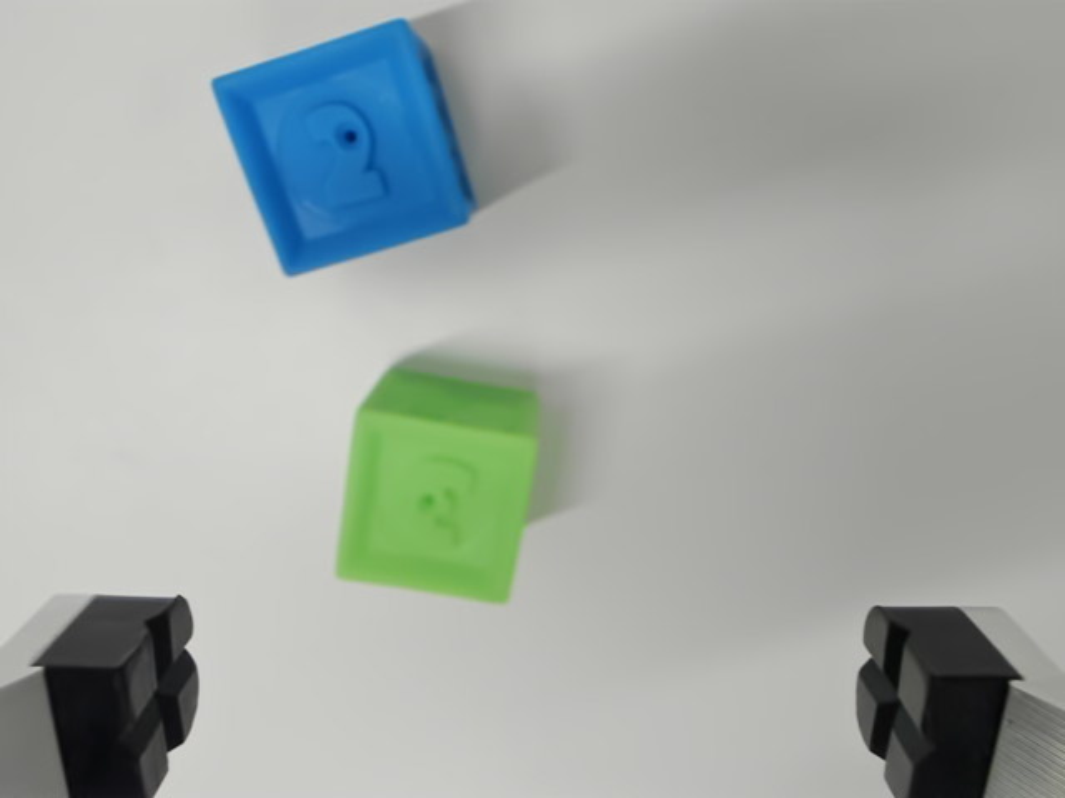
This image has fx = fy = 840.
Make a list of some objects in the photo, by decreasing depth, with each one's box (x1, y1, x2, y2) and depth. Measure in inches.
1. green cube block: [338, 369, 537, 602], 9.8 in
2. blue cube block: [213, 20, 476, 274], 8.9 in

